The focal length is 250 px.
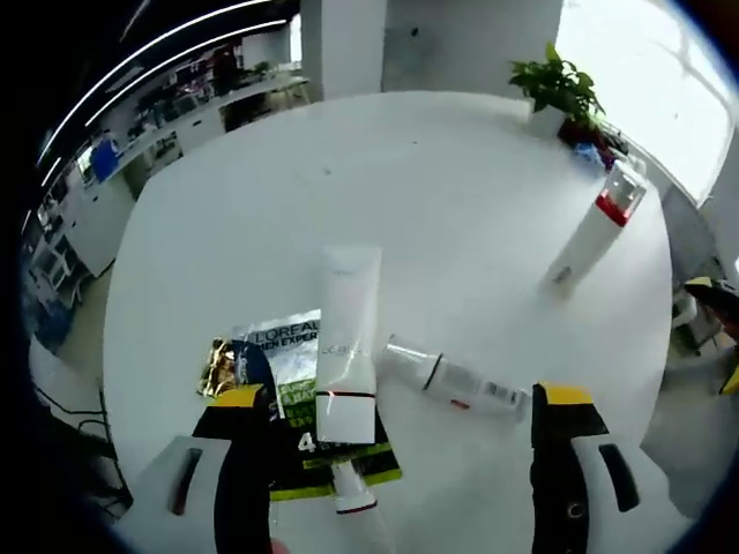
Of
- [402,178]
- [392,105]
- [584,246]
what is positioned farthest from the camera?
[392,105]

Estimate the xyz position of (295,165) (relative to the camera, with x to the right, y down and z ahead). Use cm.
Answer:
(-17.9, -21.5, 37.9)

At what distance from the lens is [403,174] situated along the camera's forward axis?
0.36 metres

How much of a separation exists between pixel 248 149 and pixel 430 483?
0.68m

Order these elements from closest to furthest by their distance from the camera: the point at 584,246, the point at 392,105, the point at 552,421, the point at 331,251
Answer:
the point at 552,421 → the point at 584,246 → the point at 331,251 → the point at 392,105

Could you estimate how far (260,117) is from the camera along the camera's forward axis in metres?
2.05

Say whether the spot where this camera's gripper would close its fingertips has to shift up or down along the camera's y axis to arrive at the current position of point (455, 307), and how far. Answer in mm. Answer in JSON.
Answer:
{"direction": "up", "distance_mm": 28}

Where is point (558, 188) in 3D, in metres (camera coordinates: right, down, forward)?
(0.344, -0.200, 0.399)

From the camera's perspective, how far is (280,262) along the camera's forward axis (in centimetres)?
25.0

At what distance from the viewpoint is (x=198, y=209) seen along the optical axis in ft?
1.02

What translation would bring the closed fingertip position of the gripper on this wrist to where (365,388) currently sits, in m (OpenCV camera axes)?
(-0.017, 0.020, 0.030)

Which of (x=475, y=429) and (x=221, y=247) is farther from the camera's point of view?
(x=221, y=247)

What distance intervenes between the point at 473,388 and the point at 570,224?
346 millimetres

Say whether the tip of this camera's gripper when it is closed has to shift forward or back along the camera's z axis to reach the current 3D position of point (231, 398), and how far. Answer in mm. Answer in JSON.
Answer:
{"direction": "back", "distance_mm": 47}

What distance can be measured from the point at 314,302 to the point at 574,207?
1.578ft

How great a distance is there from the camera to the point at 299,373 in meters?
0.18

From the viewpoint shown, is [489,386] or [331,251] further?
[331,251]

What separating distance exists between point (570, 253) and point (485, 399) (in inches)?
6.63

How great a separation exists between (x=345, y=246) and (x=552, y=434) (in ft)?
0.83

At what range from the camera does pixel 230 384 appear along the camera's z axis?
16.7 centimetres

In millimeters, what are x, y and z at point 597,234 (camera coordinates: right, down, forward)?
(187, -45, 163)

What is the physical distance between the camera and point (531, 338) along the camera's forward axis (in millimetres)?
211

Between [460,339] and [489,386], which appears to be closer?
[489,386]

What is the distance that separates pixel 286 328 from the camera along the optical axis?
0.20 m

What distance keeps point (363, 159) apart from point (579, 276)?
375 millimetres

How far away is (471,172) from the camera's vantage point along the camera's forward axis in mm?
384

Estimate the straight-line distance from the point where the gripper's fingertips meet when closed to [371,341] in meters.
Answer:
0.06
